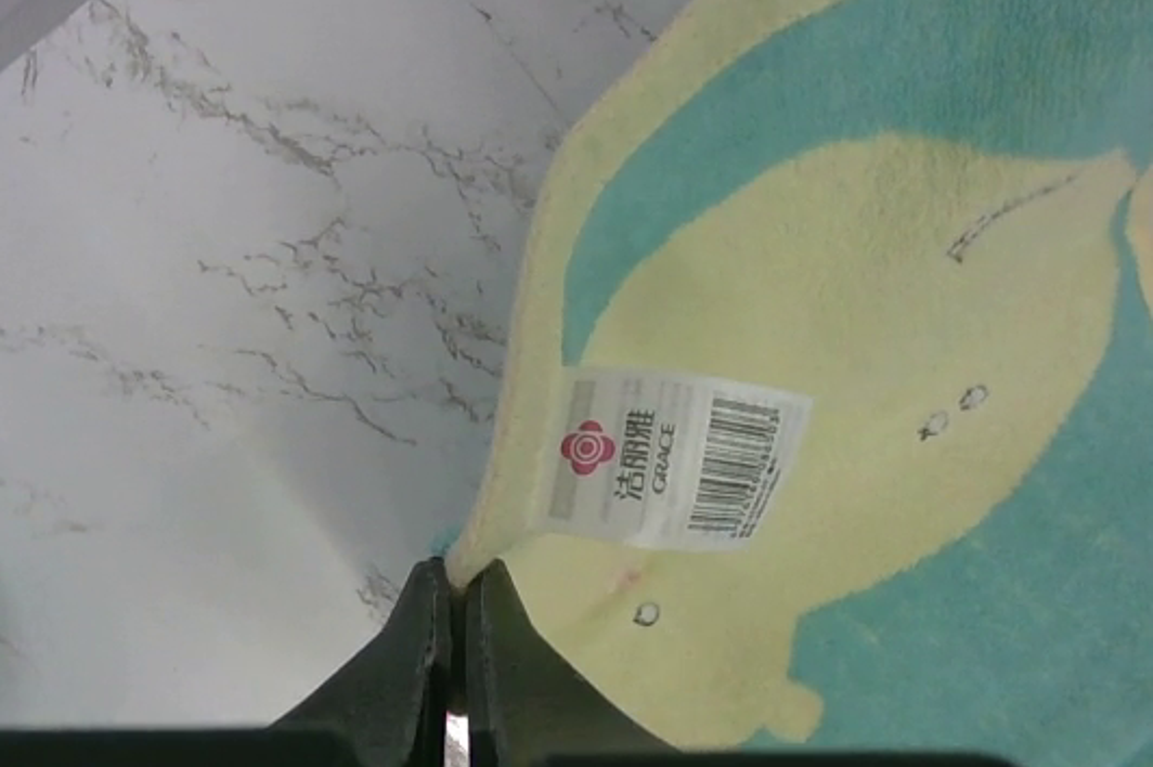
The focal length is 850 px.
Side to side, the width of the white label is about 4.1 centimeters.
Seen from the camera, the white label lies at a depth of 14.1 centimeters.
